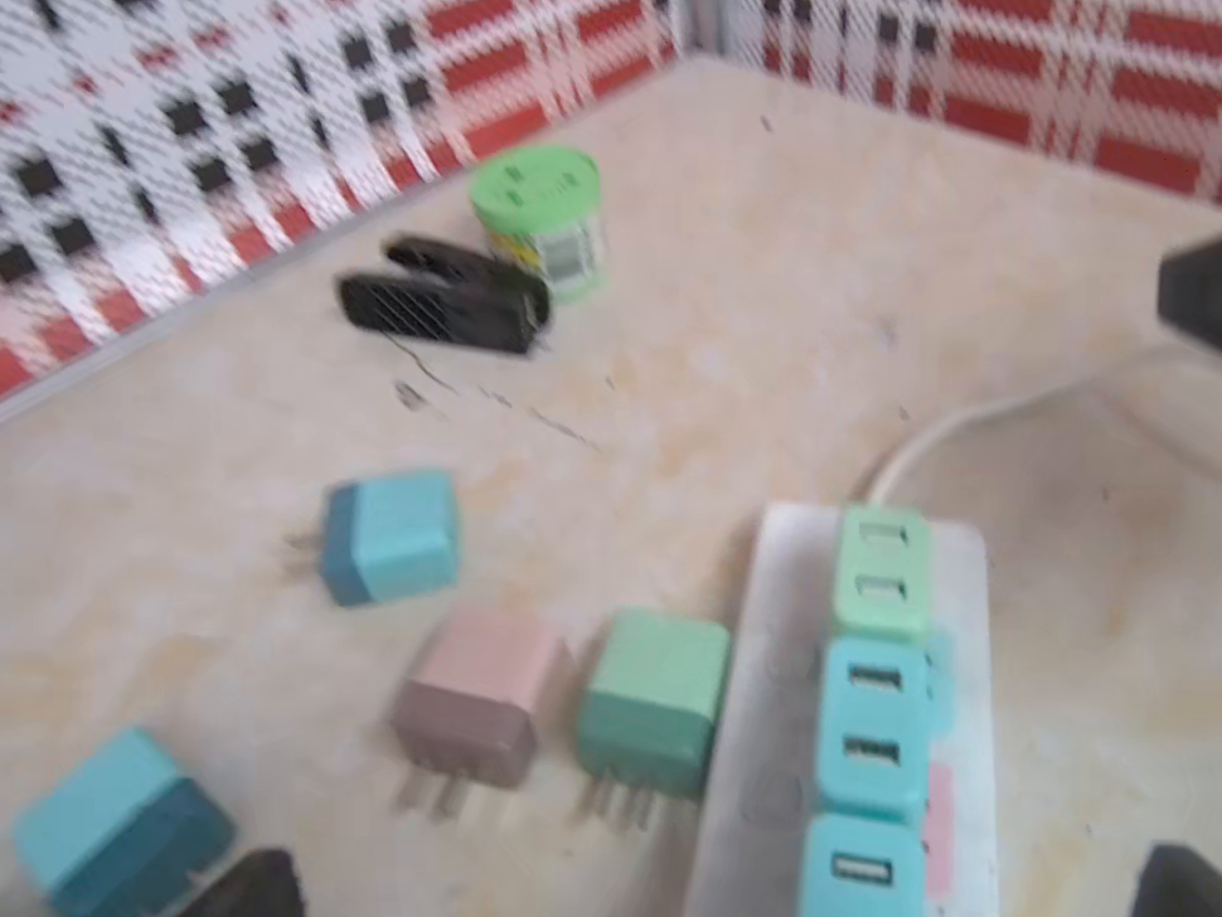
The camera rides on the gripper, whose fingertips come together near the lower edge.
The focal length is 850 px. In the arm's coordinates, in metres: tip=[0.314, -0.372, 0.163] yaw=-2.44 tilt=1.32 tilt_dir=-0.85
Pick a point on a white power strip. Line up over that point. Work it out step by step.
White power strip: pixel (750, 716)
Spot straight below the gripper: below the image
Gap right in the image ≈ 0.002 m
Gap up in the image ≈ 0.097 m
Image right, in the arm's axes = (cos(yaw), sin(yaw)) = (cos(-2.44), sin(-2.44)) = (-0.764, -0.645)
Image up, in the arm's axes = (-sin(yaw), cos(yaw)) = (0.645, -0.764)
Move = gap right × image right + gap up × image up = 0.002 × (-0.764, -0.645) + 0.097 × (0.645, -0.764) = (0.061, -0.075) m
Goal = tip + move = (0.314, -0.372) + (0.061, -0.075) = (0.375, -0.447) m
Length of the move = √(0.061² + (-0.075)²) = 0.097 m
Lined up before moving (within 0.02 m)? 0.097 ≥ 0.02, so no
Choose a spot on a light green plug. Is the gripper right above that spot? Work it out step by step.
Light green plug: pixel (882, 571)
Spot straight below the gripper: below the image
Gap right in the image ≈ 0.040 m
Gap up in the image ≈ 0.108 m
Image right, in the arm's axes = (cos(yaw), sin(yaw)) = (cos(-2.44), sin(-2.44)) = (-0.764, -0.645)
Image up, in the arm's axes = (-sin(yaw), cos(yaw)) = (0.645, -0.764)
Move = gap right × image right + gap up × image up = 0.040 × (-0.764, -0.645) + 0.108 × (0.645, -0.764) = (0.039, -0.108) m
Goal = tip + move = (0.314, -0.372) + (0.039, -0.108) = (0.353, -0.480) m
Length of the move = √(0.039² + (-0.108)²) = 0.115 m
Lined up (within 0.02 m)? 0.115 ≥ 0.02, so no
